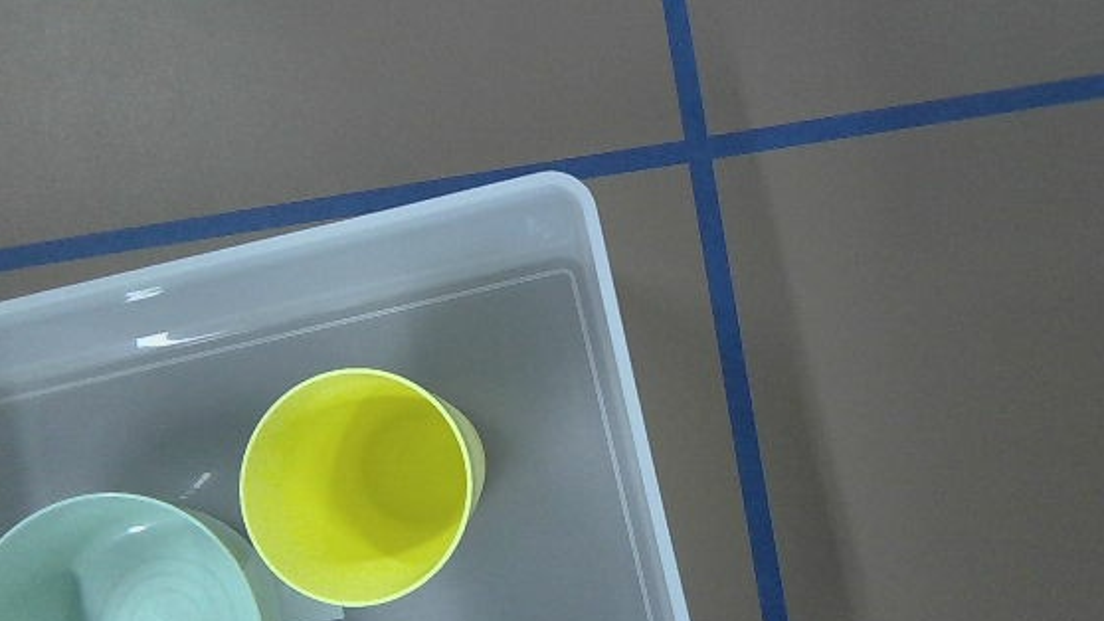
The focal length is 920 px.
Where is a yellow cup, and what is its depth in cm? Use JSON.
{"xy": [365, 467], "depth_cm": 37.5}
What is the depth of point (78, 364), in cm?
39.7
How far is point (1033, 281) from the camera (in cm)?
38.9
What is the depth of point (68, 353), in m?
0.388
